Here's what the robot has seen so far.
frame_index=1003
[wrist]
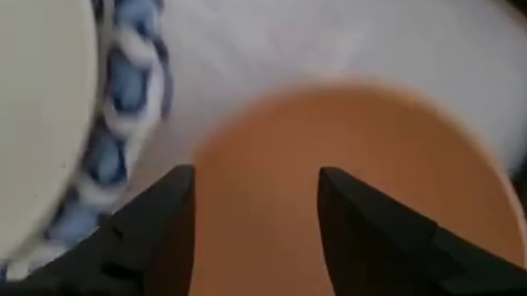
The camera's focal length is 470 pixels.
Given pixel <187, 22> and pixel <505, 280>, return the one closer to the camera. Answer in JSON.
{"estimate": "pixel <505, 280>"}

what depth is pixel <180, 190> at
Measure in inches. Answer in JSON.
{"estimate_in": 3.5}

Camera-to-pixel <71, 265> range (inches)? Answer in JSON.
{"estimate_in": 2.4}

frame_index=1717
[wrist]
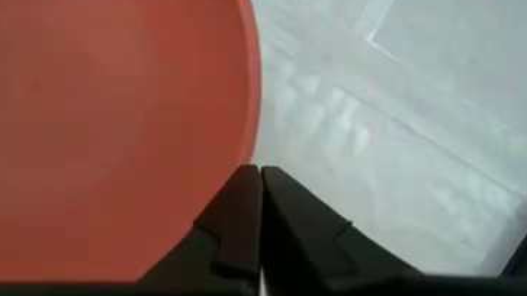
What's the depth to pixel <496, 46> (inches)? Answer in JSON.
{"estimate_in": 10.7}

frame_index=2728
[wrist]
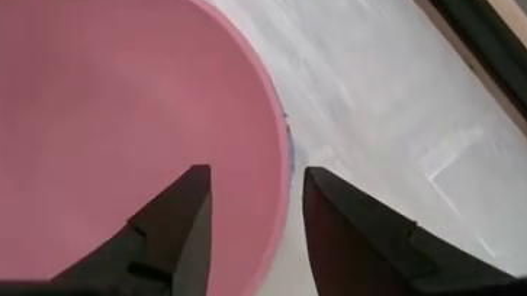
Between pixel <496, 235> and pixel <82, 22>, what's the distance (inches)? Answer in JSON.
{"estimate_in": 11.8}

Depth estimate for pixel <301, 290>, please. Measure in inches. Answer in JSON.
{"estimate_in": 12.9}

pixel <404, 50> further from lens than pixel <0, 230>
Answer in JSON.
{"estimate": true}

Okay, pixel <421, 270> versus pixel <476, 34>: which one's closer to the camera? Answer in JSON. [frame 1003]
{"estimate": "pixel <421, 270>"}

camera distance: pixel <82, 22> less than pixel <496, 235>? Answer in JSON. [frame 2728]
{"estimate": true}

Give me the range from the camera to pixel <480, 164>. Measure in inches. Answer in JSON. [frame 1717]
{"estimate_in": 10.9}

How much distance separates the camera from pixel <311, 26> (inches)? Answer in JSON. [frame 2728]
{"estimate_in": 13.0}

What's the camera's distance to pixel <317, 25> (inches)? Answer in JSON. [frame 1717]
{"estimate_in": 9.7}

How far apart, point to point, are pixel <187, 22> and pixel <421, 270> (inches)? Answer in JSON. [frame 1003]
{"estimate_in": 7.5}

